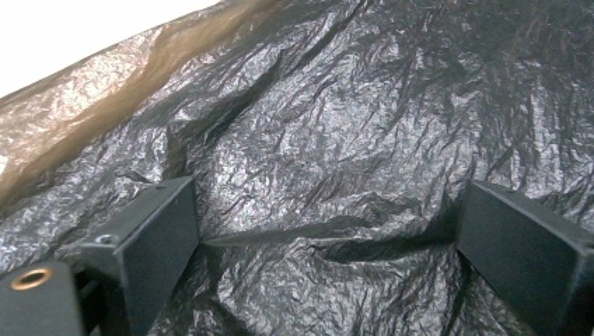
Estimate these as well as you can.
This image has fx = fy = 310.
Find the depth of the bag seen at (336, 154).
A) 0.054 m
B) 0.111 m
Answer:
B) 0.111 m
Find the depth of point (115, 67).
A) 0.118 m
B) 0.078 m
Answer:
A) 0.118 m
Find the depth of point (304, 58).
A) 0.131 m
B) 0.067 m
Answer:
A) 0.131 m
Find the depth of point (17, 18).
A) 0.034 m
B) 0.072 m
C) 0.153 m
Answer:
C) 0.153 m
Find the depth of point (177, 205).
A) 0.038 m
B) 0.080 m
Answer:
B) 0.080 m
